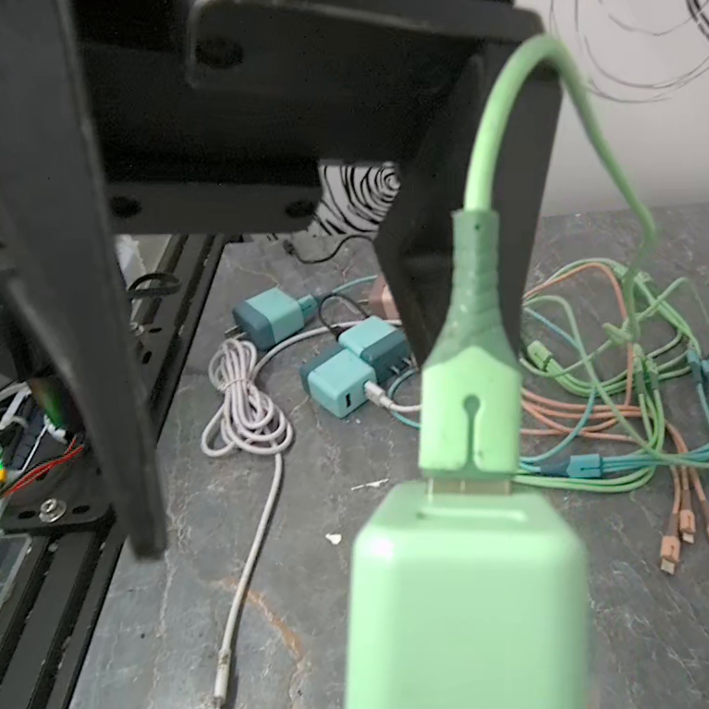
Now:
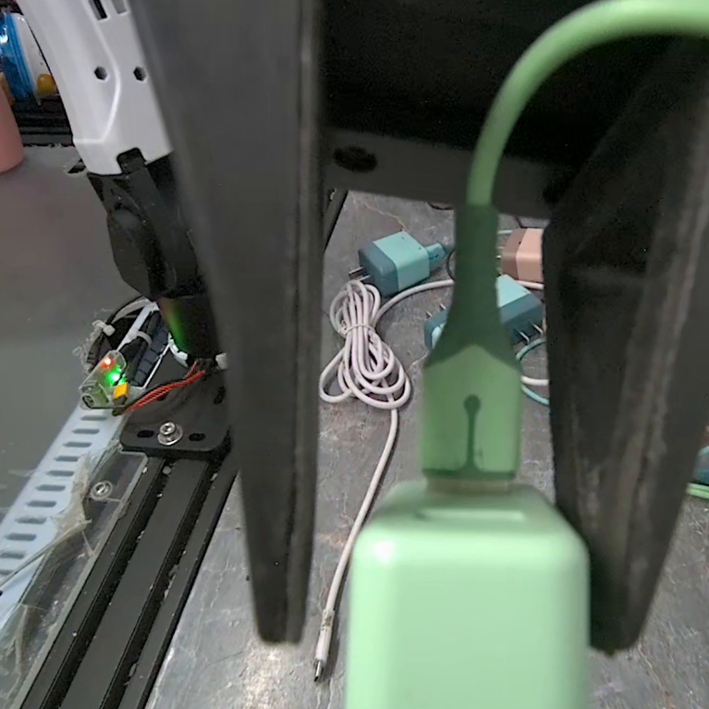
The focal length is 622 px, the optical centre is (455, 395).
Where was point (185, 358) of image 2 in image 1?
[63, 435]
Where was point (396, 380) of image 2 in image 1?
[277, 426]
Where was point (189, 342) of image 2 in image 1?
[64, 419]
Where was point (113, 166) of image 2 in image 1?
out of view
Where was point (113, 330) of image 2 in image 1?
out of view
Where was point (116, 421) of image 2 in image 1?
out of view
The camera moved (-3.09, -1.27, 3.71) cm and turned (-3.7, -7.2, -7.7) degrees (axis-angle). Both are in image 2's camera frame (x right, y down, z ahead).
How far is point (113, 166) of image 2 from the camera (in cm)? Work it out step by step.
Match in image 1: out of view, so can't triangulate
Estimated depth ≈ 32.7 cm
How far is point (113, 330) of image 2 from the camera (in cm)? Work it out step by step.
Match in image 1: out of view, so can't triangulate
Estimated depth ≈ 47.7 cm
